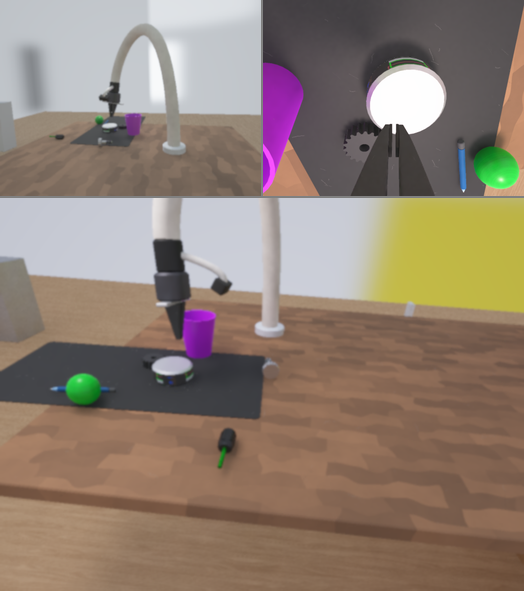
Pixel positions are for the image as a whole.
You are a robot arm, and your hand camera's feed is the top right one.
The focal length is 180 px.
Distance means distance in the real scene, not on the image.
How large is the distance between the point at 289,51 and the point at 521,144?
1.152 ft

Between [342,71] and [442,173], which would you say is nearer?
[342,71]

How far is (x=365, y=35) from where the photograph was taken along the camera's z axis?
180mm

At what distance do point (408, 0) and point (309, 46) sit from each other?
10.8 cm

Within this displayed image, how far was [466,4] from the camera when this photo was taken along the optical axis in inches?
6.94

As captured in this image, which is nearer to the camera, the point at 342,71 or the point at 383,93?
the point at 383,93

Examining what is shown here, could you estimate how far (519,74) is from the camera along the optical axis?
225mm

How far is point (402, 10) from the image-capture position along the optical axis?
172mm

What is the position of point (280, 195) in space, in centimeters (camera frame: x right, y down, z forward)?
(-18.2, 15.7, 28.5)

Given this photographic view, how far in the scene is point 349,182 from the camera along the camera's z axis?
0.284 meters

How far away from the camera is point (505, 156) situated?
9.49 inches

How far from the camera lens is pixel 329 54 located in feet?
0.606

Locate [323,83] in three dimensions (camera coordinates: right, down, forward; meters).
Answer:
(-0.079, -0.016, 0.199)

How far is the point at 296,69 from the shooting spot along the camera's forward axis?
189 millimetres

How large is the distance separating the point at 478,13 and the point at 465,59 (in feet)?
0.155

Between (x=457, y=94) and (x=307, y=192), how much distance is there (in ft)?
0.912

